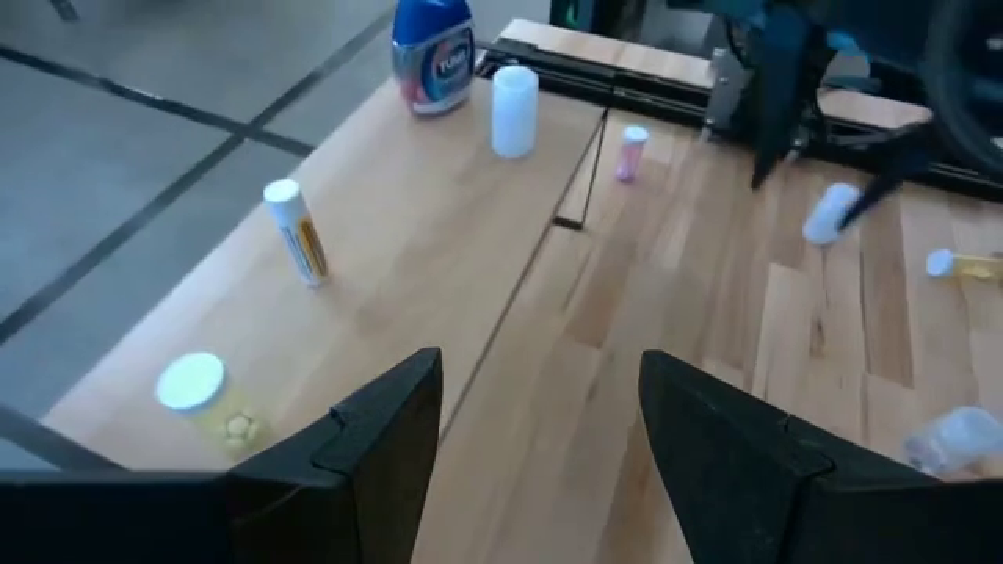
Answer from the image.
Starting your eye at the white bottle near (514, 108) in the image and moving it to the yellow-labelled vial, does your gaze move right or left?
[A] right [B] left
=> B
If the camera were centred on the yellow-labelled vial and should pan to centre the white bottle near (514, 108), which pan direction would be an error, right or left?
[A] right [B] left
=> B
